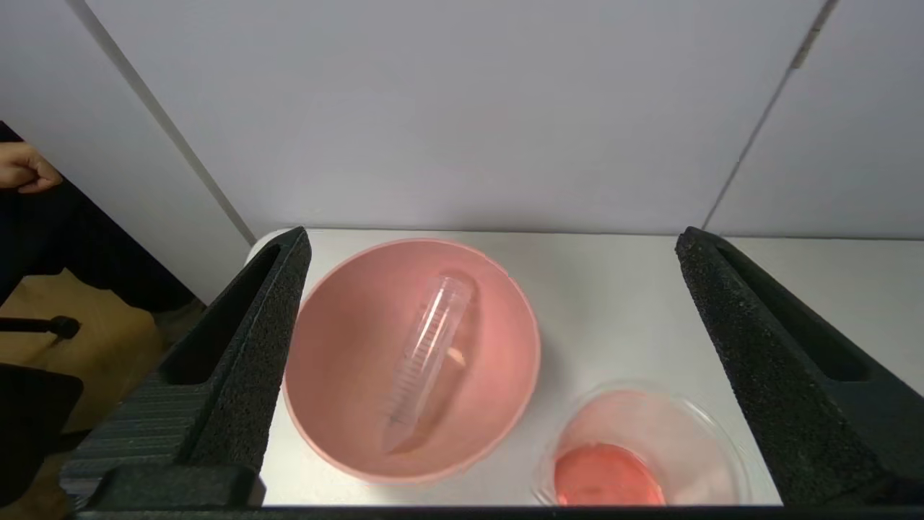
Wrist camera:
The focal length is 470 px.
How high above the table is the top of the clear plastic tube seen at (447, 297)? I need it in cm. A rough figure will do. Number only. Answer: 5
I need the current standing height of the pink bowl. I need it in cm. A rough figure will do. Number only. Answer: 8
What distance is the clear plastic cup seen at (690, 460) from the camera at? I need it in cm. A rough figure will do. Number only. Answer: 30
